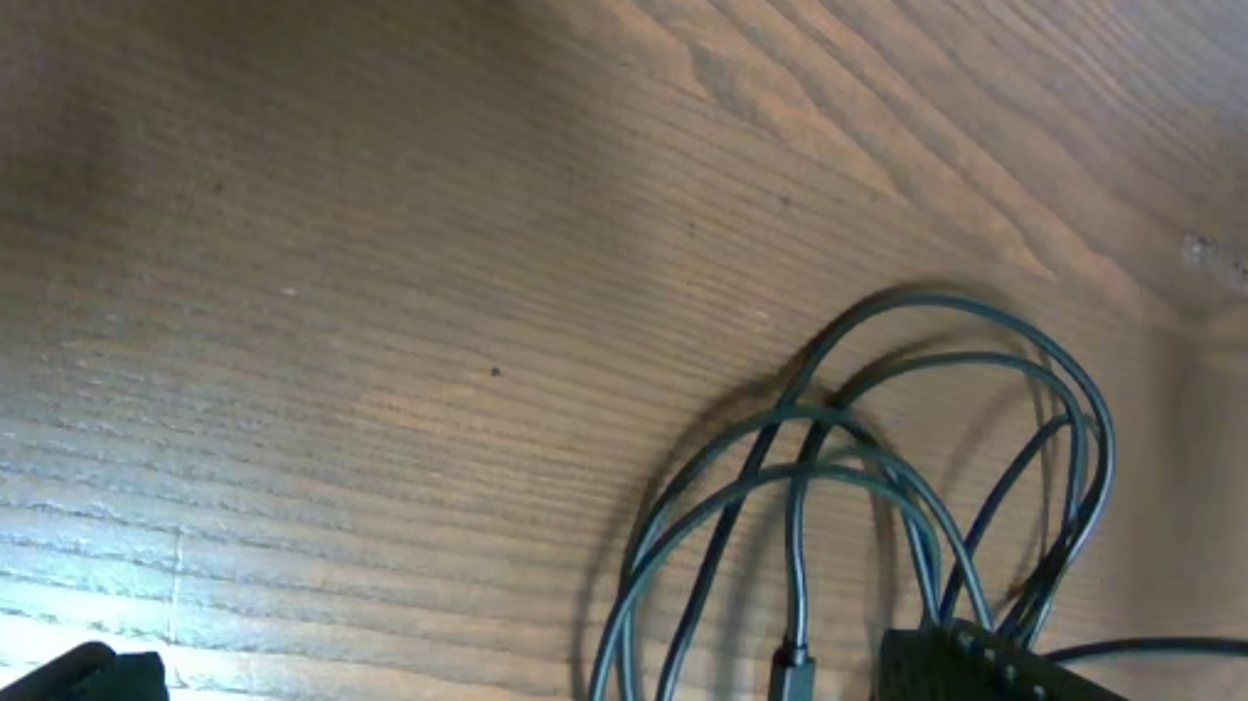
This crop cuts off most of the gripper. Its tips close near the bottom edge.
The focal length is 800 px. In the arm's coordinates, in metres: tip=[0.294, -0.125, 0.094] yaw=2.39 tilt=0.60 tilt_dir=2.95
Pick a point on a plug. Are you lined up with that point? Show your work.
Plug: at (791, 694)
Going straight down, the gripper lands at: (284, 477)
Error right in the image ≈ 0.167 m
Error up in the image ≈ -0.093 m
Image right, in the arm's axes = (cos(yaw), sin(yaw)) = (cos(2.39), sin(2.39)) = (-0.731, 0.683)
Image up, in the arm's axes = (-sin(yaw), cos(yaw)) = (-0.683, -0.731)
Move = error right * image right + error up * image up = 0.167 * (-0.731, 0.683) + (-0.093) * (-0.683, -0.731) = (-0.059, 0.182) m
Goal = tip + move = (0.294, -0.125) + (-0.059, 0.182) = (0.235, 0.057) m
Length of the move = sqrt((-0.059)^2 + 0.182^2) = 0.191 m
Lined up (within 0.02 m)? 0.191 >= 0.02, so no
